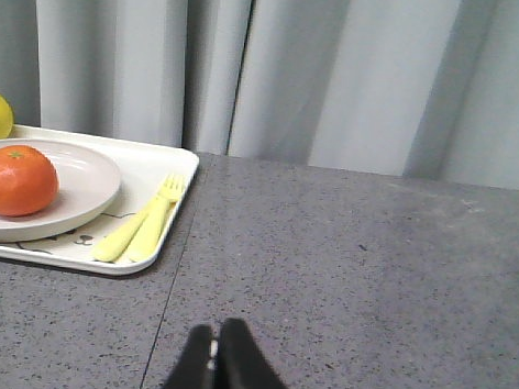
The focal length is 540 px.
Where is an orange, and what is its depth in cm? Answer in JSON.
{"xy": [15, 177], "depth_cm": 47.3}
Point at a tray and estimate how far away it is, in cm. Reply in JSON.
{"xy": [145, 164], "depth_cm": 63.8}
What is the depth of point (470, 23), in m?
0.615
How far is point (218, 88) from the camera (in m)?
0.661
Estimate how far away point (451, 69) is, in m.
0.638
